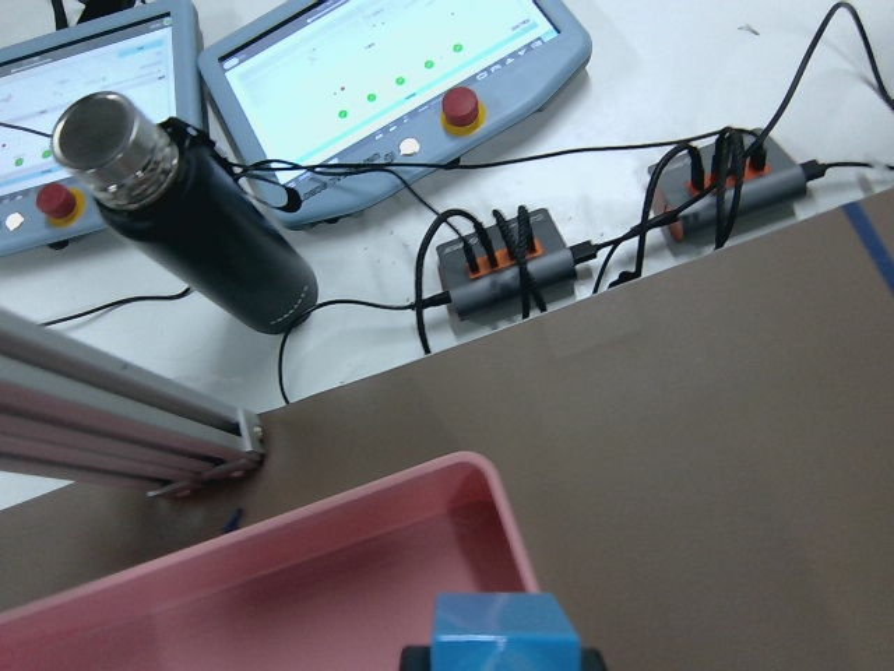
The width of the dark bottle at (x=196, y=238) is 7.0 centimeters.
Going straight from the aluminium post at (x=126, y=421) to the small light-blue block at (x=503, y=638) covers 18.8 centimeters.
